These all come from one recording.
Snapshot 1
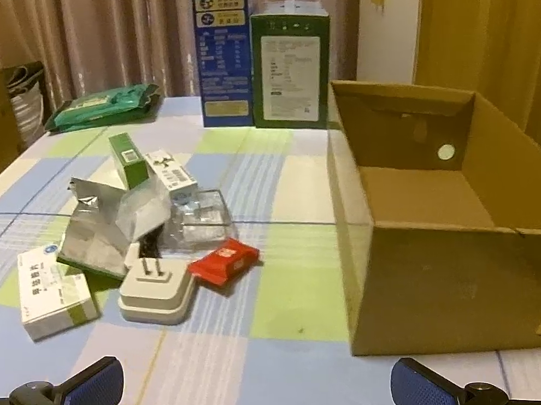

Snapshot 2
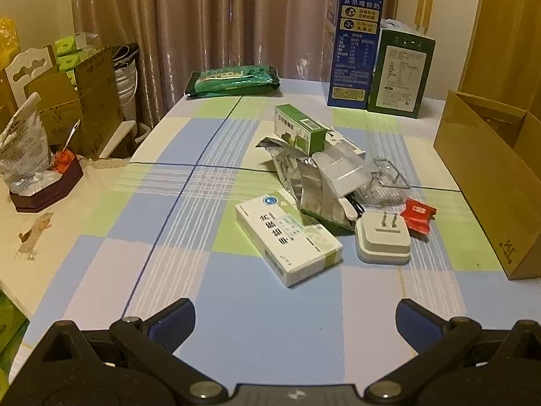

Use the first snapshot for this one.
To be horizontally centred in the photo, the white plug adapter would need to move right.
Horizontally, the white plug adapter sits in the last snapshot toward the right.
